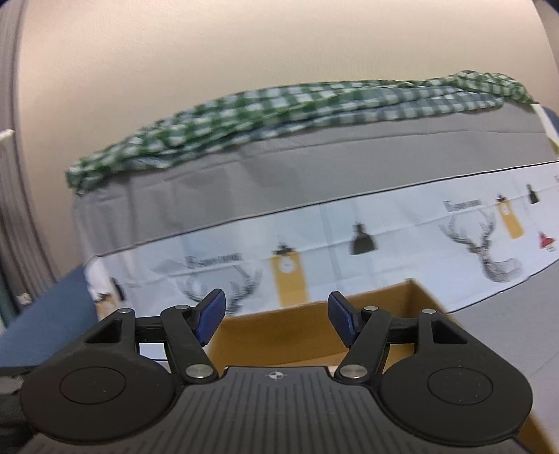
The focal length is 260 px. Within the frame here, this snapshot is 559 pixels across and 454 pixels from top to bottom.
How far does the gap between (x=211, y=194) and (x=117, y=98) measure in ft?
1.665

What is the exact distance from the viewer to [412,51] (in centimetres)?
63.2

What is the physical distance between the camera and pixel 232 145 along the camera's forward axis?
544mm

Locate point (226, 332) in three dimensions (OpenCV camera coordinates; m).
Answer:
(-0.068, 0.133, 0.334)

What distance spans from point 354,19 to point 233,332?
92.1cm

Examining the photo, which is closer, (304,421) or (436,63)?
(304,421)

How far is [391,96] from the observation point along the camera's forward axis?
1.768ft

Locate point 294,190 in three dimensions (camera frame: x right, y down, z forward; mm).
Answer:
(38, -92, 548)

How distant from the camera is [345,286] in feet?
1.731

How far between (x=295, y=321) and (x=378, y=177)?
1.246 ft

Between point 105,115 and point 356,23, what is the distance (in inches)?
33.91

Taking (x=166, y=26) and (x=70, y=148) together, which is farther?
(x=70, y=148)

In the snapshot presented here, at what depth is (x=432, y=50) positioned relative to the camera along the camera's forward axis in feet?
2.051

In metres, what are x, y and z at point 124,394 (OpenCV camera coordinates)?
(-0.034, 0.036, 0.042)

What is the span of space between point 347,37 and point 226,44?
37.2cm

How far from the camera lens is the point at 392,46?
629mm

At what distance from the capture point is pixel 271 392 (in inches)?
1.98

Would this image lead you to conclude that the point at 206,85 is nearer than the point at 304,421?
No

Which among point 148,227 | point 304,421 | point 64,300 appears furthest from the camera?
point 148,227

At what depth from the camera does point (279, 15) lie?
1.952 ft

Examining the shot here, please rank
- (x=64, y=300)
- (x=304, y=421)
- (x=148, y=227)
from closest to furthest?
(x=304, y=421), (x=64, y=300), (x=148, y=227)

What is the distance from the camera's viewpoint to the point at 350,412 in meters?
0.043

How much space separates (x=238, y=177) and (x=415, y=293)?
41.2cm
